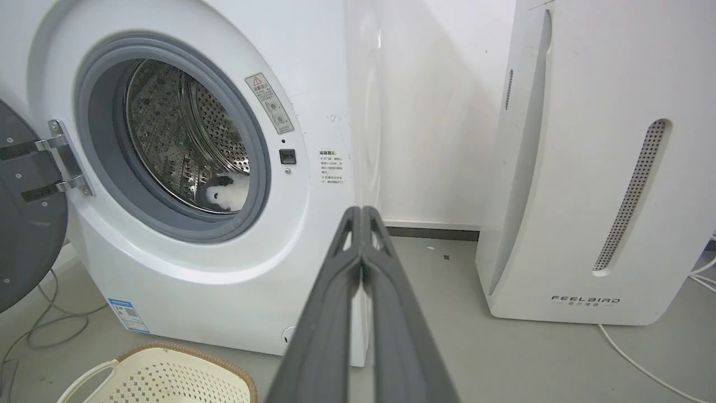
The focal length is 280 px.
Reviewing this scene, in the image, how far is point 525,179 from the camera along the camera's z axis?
54.1cm

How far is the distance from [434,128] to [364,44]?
0.459m

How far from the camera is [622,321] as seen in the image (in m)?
0.628

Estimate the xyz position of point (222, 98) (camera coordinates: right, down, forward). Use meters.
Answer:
(-0.180, -0.136, 0.369)

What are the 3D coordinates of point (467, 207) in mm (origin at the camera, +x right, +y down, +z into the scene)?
(376, 27, 936)

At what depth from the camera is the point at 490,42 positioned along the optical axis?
71.3 centimetres

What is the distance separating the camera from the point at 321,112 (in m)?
0.342

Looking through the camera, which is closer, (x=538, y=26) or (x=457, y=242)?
(x=538, y=26)

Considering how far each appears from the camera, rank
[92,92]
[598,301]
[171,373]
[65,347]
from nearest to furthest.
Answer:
[92,92]
[171,373]
[598,301]
[65,347]

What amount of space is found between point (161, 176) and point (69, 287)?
2.316 feet

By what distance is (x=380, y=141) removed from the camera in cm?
84.5

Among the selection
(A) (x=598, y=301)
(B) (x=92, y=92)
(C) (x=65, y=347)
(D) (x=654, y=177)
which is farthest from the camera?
(C) (x=65, y=347)

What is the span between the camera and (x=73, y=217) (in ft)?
1.695

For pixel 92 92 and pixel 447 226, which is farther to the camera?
pixel 447 226

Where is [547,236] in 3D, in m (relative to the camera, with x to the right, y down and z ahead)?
(0.380, 0.074, 0.543)

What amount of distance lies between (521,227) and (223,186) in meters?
0.667

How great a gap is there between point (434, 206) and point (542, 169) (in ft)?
1.603

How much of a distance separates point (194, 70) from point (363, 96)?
24.1 cm

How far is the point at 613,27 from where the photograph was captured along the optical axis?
1.215ft

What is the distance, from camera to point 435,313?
0.731m

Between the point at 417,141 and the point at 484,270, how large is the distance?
424mm

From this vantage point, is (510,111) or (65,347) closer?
(510,111)

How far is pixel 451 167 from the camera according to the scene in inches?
34.79
